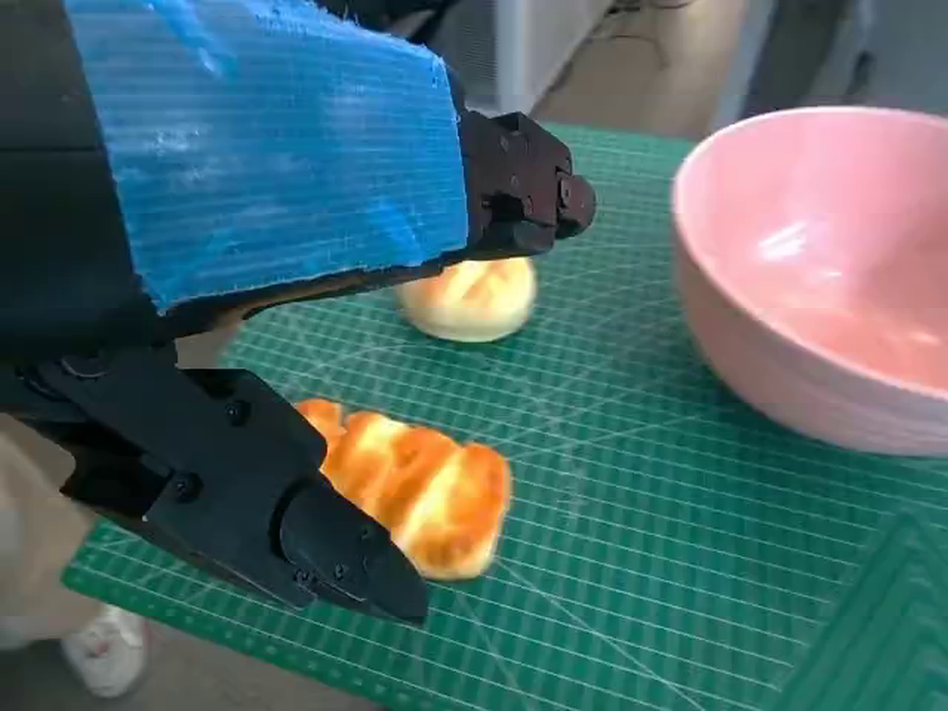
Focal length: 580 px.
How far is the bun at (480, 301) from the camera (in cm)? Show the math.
True span ≈ 7.9 cm
Edge pixels: (398, 306), (536, 298)
Span in pixels = sqrt((536 - 398)^2 + (306 - 298)^2) = 138 px
Depth = focal length * true span / span in pixels = 580 * 7.9 / 138 = 33.2 cm
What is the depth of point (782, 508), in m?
0.262
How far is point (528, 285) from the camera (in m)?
0.317
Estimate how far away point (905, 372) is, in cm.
29.8
